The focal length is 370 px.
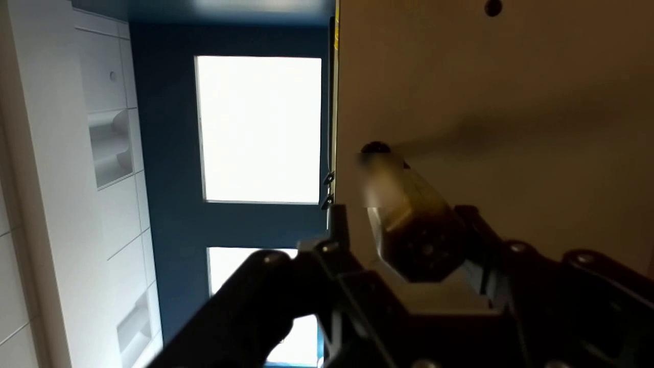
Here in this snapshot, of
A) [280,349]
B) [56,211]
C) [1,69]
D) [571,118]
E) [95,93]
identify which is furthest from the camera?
[280,349]

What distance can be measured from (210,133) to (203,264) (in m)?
1.544

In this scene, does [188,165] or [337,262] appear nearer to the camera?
[337,262]

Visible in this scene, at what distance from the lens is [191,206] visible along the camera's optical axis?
4216 millimetres

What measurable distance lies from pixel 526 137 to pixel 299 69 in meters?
3.735

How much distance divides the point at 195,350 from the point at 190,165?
4287 mm

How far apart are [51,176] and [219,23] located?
2.063 m

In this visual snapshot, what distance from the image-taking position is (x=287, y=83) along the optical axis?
152.43 inches

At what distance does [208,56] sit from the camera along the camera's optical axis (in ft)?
12.468

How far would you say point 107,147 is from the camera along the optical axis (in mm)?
3377

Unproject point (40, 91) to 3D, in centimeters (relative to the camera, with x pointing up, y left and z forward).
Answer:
(58.3, 181.1, 235.3)

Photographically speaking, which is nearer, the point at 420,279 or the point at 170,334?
the point at 420,279

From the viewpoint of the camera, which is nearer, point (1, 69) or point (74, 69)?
point (1, 69)

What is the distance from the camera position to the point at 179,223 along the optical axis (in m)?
4.269

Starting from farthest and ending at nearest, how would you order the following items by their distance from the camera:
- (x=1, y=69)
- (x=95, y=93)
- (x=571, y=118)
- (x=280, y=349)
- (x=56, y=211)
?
(x=280, y=349), (x=95, y=93), (x=56, y=211), (x=1, y=69), (x=571, y=118)

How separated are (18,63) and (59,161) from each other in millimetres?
656

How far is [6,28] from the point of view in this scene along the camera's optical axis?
2129 mm

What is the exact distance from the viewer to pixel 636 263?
1.109 ft

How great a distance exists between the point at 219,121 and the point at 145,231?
1.474m

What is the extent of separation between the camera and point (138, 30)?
12.178 ft

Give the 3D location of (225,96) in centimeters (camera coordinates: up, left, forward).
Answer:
(91.6, 108.4, 390.4)

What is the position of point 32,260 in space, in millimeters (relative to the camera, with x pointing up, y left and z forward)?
(-501, 1968, 2487)

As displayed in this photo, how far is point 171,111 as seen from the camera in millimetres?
3933
